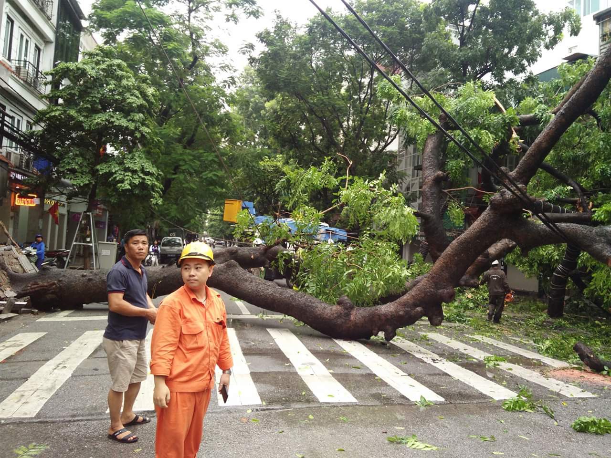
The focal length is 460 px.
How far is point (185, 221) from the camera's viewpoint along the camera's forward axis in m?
23.1

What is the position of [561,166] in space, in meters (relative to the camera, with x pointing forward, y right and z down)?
(13.44, 7.44, -1.81)

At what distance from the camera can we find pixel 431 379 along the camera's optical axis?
6504 millimetres

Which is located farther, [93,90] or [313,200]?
[313,200]

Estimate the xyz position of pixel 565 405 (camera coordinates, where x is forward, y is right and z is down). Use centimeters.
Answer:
(563, 318, 215)

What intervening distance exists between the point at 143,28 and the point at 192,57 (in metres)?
2.69

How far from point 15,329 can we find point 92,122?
29.6 feet

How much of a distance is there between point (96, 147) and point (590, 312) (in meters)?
17.8

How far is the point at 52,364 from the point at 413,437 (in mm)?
4961

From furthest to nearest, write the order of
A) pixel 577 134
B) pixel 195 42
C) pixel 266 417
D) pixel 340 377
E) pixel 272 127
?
pixel 272 127, pixel 195 42, pixel 577 134, pixel 340 377, pixel 266 417

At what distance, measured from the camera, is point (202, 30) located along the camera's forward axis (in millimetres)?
20781

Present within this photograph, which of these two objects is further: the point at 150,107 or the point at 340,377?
the point at 150,107

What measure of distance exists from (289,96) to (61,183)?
1145cm

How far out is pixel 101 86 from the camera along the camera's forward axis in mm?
16422

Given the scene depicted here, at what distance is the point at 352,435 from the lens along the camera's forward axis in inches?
171

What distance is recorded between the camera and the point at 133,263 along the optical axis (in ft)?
13.6

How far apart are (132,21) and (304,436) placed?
1867 centimetres

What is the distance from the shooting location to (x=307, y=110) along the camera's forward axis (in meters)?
23.2

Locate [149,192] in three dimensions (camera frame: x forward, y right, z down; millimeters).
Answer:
(16406, -5536, -1297)

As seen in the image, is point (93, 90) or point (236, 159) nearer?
point (93, 90)

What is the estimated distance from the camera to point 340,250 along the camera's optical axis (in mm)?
9625

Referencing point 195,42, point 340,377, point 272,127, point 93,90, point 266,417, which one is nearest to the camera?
point 266,417

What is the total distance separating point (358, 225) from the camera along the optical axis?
1027cm
